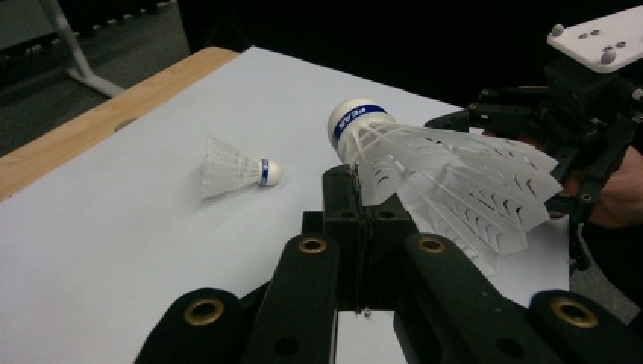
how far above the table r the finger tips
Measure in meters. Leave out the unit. 0.173
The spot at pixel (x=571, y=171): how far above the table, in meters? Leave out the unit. 0.110
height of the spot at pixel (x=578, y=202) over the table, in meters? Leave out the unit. 0.116
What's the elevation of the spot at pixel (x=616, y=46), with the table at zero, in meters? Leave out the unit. 0.181
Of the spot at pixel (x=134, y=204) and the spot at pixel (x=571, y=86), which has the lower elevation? spot at pixel (x=134, y=204)
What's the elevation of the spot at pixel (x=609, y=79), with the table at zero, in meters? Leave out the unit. 0.165
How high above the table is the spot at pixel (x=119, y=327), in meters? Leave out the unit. 0.000
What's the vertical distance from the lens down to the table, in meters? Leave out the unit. 0.258
